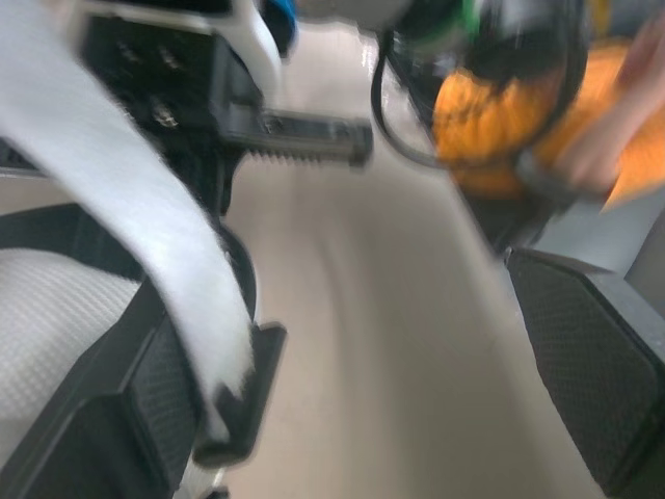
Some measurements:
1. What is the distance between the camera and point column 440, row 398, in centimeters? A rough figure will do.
17 cm
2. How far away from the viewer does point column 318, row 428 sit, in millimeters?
145 mm
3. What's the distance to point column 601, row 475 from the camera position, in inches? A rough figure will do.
3 in
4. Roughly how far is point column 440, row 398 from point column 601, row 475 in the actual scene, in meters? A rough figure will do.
0.10 m
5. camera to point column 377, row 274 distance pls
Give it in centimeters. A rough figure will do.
20 cm
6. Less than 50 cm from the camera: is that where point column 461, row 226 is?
yes
